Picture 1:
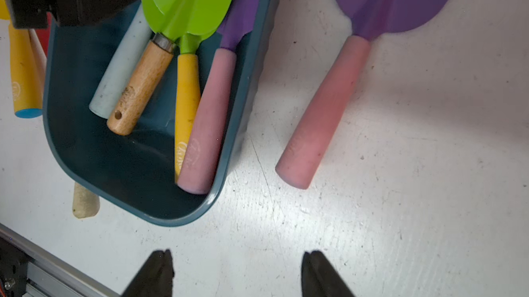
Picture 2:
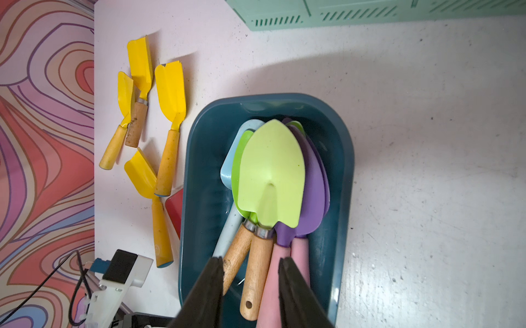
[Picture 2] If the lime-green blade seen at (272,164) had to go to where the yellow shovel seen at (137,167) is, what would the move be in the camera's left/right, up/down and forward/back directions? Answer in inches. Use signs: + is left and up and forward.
(9.7, -0.3, 7.0)
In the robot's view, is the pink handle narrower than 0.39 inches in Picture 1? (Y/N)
N
